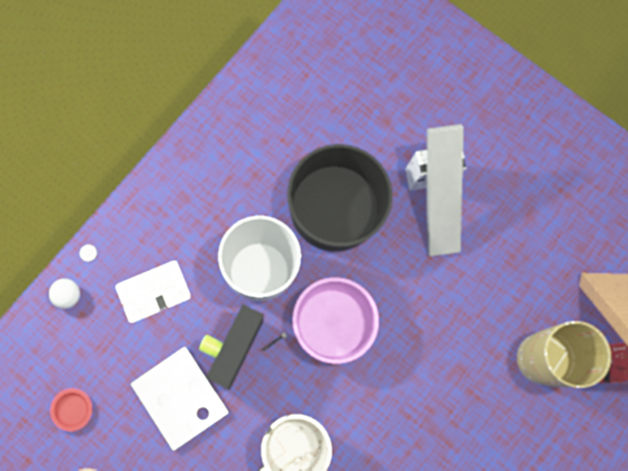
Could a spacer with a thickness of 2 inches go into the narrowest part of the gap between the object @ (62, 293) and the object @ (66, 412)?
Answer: yes
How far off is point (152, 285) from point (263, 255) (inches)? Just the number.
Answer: 6
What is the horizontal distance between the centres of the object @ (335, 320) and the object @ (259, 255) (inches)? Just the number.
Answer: 5
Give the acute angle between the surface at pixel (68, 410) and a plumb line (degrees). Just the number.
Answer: 90
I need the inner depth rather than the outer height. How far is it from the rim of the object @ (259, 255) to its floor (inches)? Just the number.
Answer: 5
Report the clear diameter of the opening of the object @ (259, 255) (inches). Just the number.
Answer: 4
